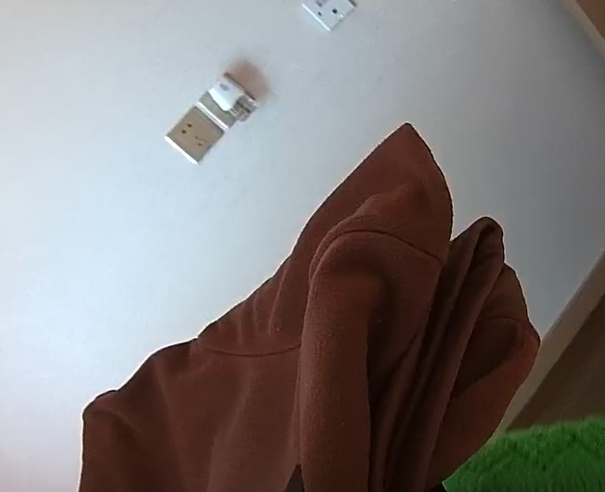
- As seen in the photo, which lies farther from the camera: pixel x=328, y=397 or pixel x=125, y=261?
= pixel x=125, y=261
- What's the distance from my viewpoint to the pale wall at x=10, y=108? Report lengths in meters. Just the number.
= 0.982
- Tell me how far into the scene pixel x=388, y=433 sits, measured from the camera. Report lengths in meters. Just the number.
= 0.112
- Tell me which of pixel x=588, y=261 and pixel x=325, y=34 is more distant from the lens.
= pixel x=588, y=261
